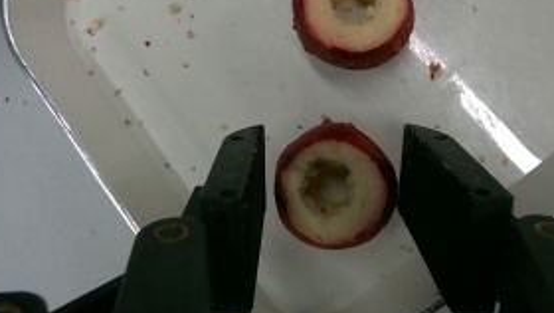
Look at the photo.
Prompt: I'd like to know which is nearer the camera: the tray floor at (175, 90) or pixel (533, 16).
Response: pixel (533, 16)

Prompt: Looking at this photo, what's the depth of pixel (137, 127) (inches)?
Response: 5.3

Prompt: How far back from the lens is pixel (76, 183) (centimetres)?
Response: 14.6

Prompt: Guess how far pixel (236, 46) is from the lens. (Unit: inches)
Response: 4.9

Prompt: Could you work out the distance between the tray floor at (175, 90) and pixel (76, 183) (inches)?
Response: 1.9

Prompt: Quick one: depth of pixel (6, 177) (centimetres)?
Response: 15.3

